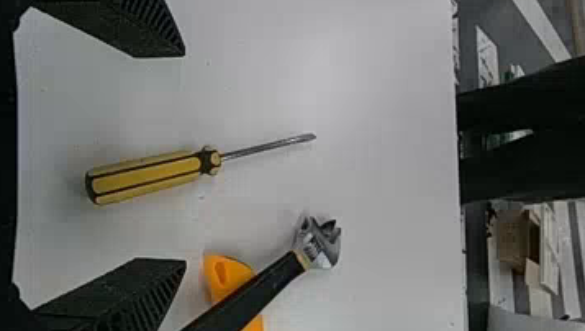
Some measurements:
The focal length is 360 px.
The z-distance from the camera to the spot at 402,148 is 42.3 cm.
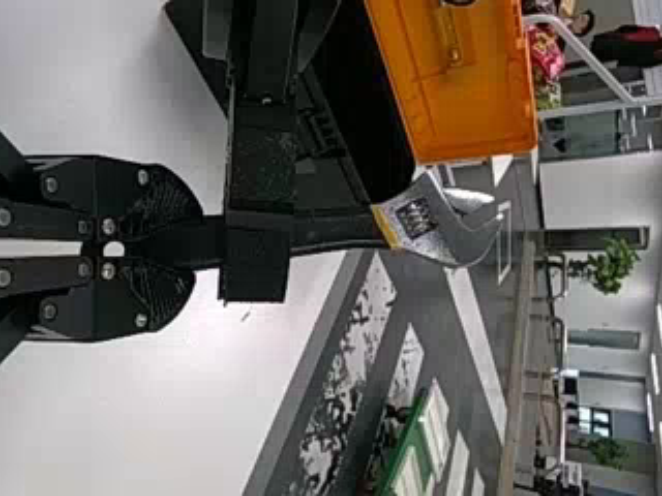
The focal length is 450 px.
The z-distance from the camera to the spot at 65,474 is 37.4 cm.
